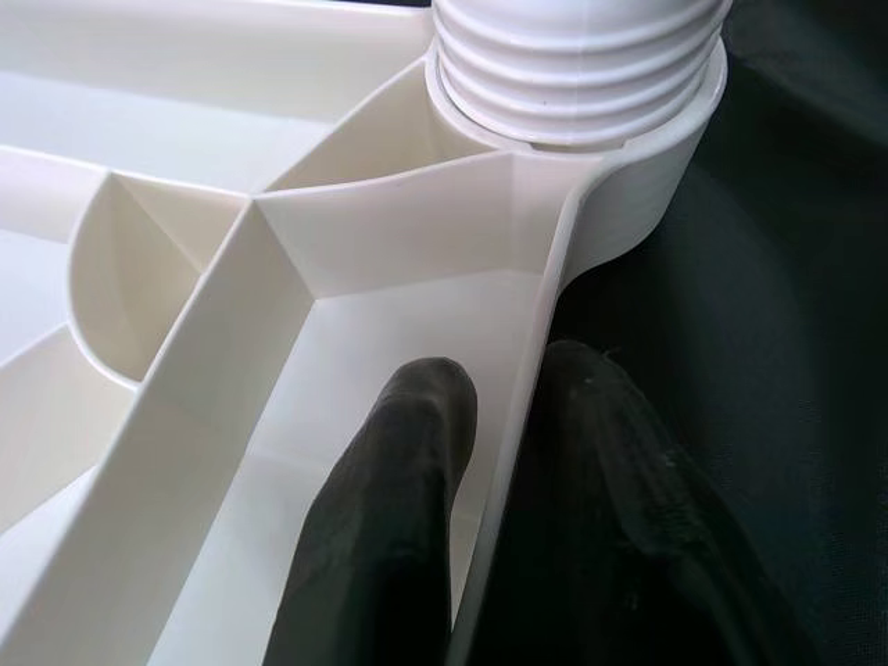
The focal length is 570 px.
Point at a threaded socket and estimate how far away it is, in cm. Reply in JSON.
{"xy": [577, 70], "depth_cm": 9.5}
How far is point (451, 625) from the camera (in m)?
0.065
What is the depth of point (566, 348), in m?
0.091
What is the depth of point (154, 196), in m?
0.143
